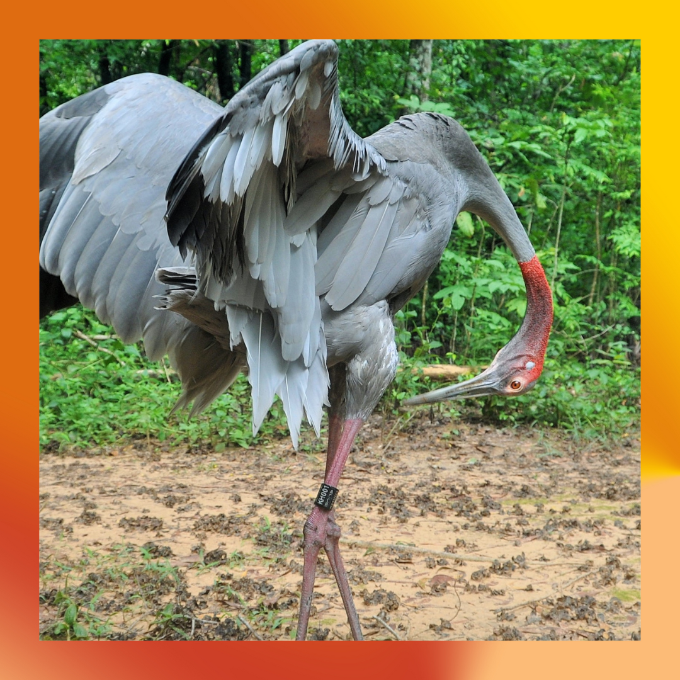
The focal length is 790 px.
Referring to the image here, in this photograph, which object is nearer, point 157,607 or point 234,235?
point 234,235

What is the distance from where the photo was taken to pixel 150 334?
3.15 m

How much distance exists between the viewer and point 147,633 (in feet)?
9.89

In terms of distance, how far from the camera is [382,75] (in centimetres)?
677

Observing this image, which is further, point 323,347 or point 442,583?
point 442,583

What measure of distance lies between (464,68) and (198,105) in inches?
180

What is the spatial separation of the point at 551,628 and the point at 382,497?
1.61 meters

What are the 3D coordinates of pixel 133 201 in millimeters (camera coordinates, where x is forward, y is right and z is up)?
(3025, -797, 533)

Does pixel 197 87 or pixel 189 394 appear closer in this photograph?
pixel 189 394

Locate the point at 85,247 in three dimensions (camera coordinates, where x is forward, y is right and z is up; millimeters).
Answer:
(3064, -992, 363)

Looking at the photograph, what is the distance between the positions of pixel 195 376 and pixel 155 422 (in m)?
2.38

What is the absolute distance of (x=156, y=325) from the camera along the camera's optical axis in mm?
3133

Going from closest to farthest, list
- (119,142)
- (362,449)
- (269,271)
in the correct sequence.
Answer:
(269,271), (119,142), (362,449)

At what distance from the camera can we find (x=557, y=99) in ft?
24.3

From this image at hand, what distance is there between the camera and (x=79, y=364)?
6.03 m

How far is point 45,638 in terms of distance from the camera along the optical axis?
294cm

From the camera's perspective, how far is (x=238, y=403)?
5938 mm

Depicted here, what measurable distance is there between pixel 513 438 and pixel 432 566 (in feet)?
7.27

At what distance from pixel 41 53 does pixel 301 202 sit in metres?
4.66

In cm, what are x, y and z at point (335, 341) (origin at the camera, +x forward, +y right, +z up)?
(276, -1, -1)

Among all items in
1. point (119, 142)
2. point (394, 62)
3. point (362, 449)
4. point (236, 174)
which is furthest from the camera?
point (394, 62)

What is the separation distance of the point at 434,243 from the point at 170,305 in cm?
97

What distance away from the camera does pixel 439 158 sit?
2.97m
